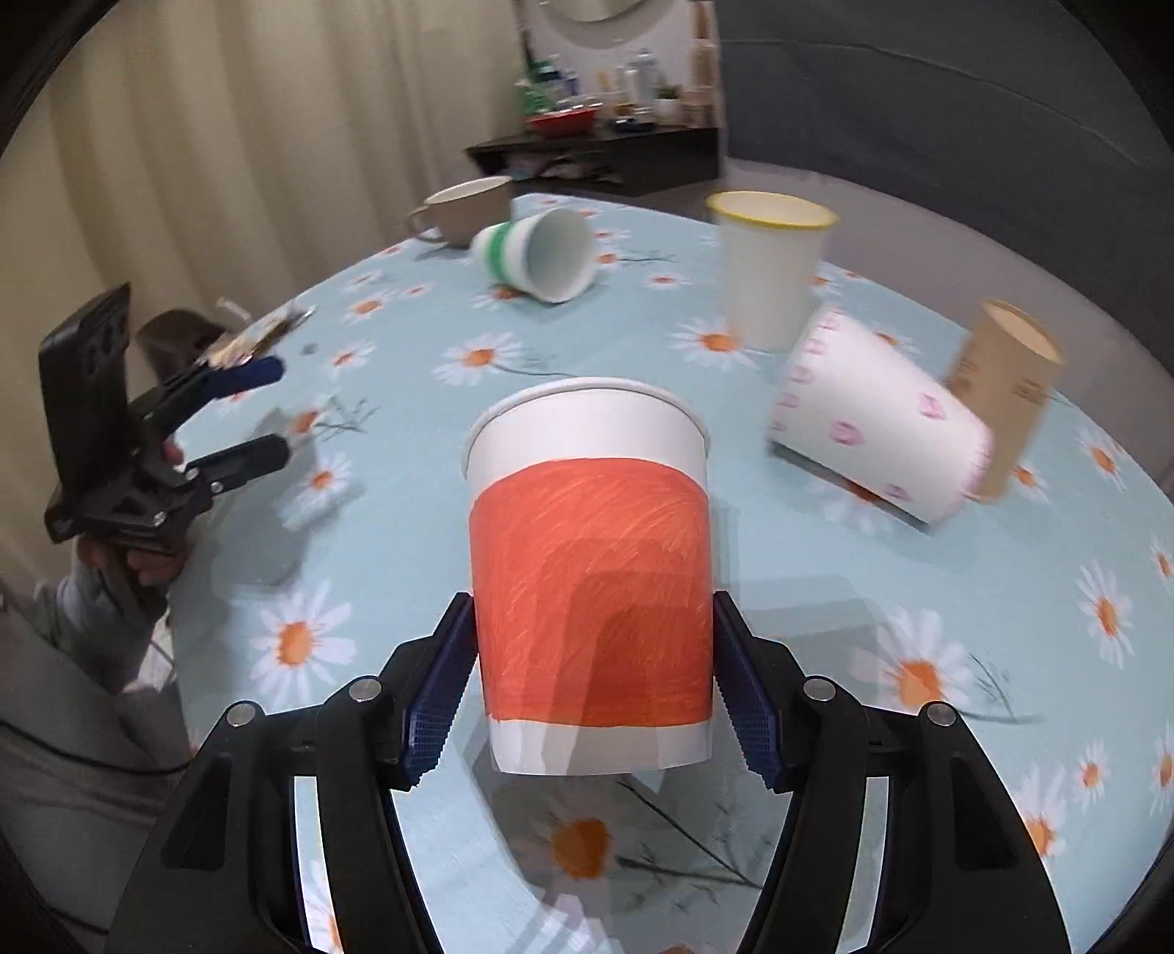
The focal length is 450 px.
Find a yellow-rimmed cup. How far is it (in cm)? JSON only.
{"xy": [772, 233], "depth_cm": 18.6}
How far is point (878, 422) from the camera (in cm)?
13.7
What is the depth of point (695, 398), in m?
0.23
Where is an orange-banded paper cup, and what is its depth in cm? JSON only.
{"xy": [588, 521], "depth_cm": 9.2}
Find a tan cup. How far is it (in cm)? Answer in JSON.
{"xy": [462, 210], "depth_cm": 40.3}
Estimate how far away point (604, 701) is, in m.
0.08
